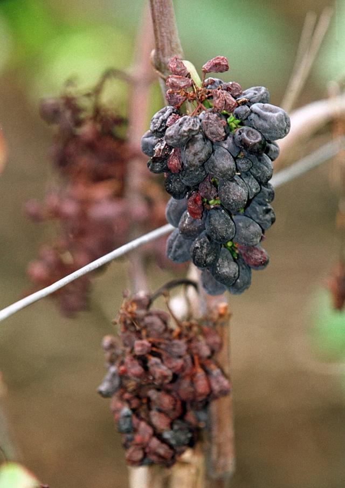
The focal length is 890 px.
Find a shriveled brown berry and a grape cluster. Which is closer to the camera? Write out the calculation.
Shriveled brown berry: pixel (159, 371), depth ≈ 38.2 cm
Grape cluster: pixel (88, 194), depth ≈ 55.5 cm
Compare the depths: 38.2 < 55.5
Closer to the camera: shriveled brown berry
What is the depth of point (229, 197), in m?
0.323
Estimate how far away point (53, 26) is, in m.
0.721
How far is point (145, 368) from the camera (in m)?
0.390
